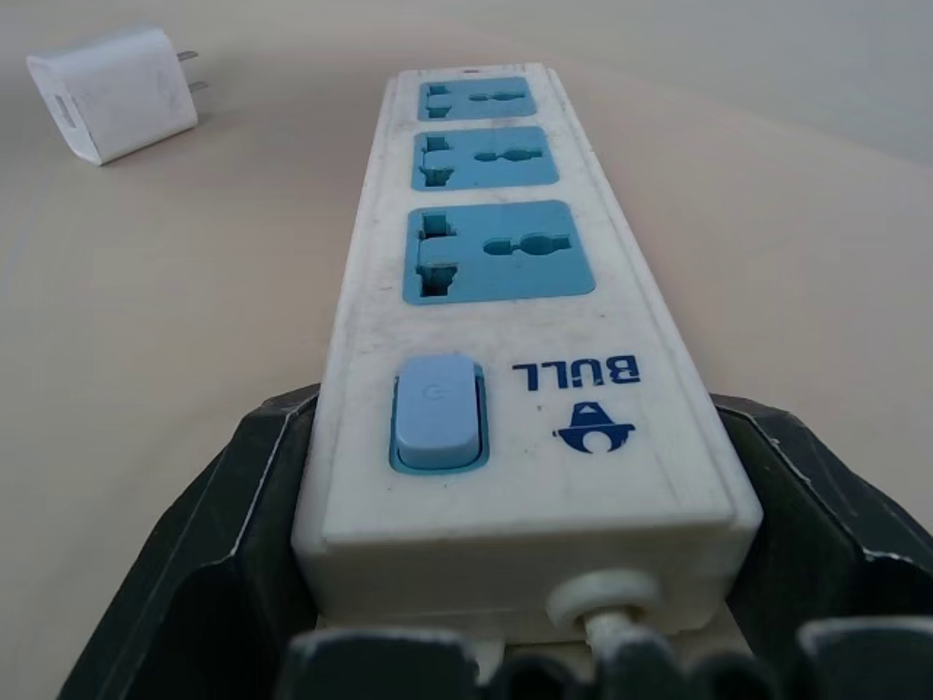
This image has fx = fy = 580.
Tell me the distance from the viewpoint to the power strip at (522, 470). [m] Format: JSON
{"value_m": 0.068}
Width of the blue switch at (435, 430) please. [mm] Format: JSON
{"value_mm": 10}
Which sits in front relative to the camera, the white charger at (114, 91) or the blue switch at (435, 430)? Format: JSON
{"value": "blue switch"}
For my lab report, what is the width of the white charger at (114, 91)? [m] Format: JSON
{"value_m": 0.052}
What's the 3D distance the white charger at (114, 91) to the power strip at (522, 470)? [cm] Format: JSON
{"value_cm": 23.6}
